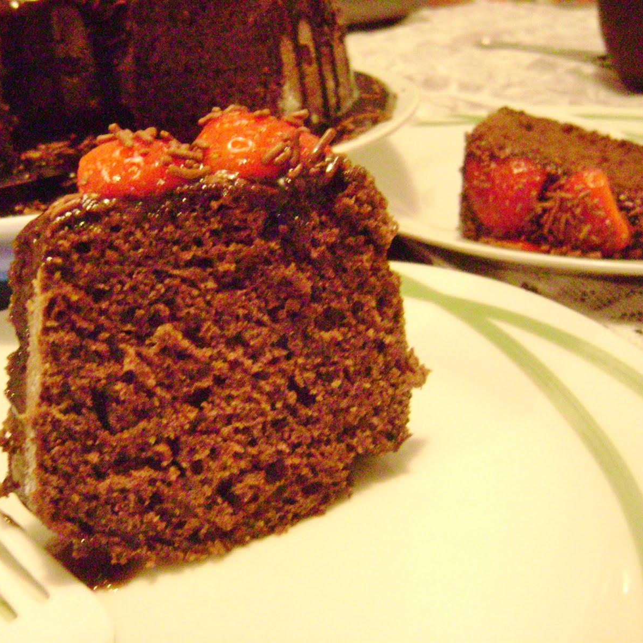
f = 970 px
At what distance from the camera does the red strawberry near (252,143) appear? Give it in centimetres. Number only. 19.5
